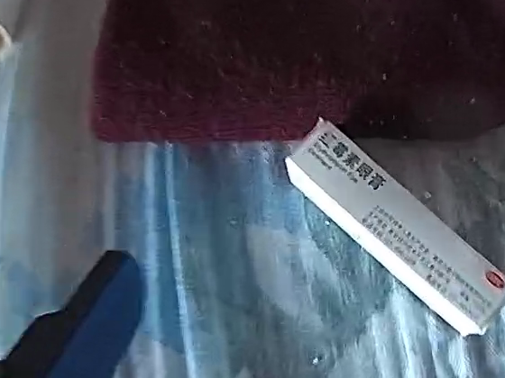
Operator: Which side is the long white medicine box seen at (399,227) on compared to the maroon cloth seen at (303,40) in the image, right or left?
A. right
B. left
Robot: A. right
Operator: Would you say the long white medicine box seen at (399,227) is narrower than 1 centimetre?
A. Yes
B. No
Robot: B. No
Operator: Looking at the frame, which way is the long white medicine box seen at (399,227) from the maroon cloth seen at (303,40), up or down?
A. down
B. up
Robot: A. down
